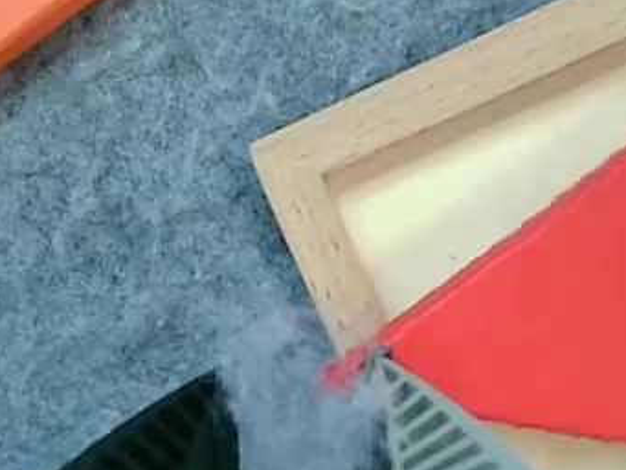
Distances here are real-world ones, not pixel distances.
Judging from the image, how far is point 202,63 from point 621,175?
6.8 centimeters
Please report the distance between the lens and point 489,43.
12.9 centimeters
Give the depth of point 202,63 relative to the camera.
13.9 centimeters
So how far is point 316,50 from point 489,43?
2.8 centimeters
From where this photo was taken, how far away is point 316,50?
13.8 centimeters
